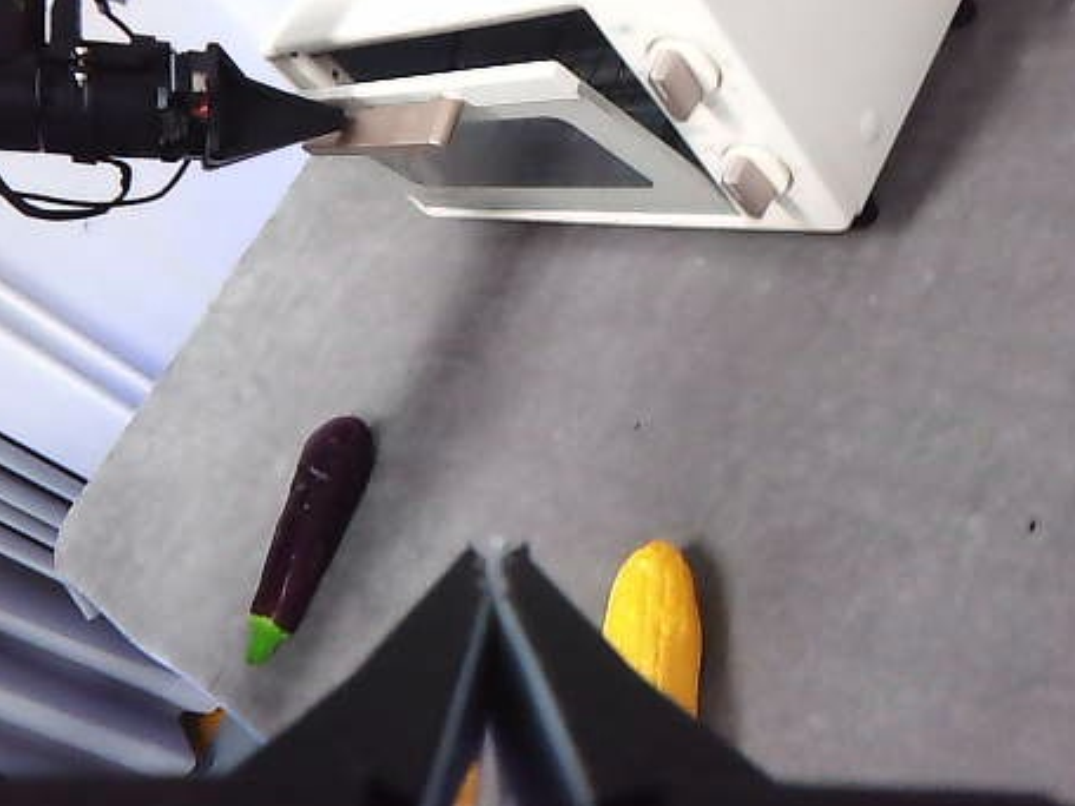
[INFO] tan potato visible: no
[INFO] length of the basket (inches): no basket in this image
